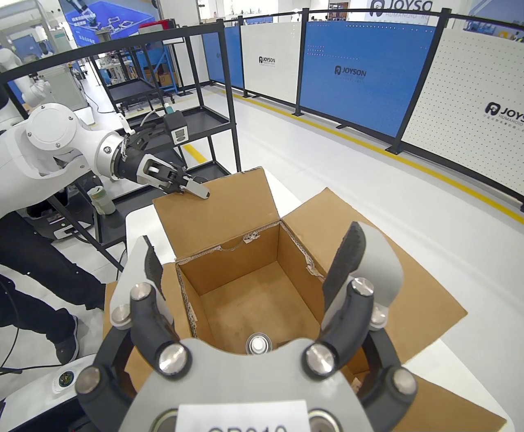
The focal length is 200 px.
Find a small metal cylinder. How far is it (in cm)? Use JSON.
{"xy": [259, 344], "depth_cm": 40.7}
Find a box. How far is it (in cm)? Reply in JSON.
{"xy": [246, 272], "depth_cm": 52.3}
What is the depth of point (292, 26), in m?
2.108
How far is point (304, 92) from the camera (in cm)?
245.7
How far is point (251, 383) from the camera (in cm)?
6.3
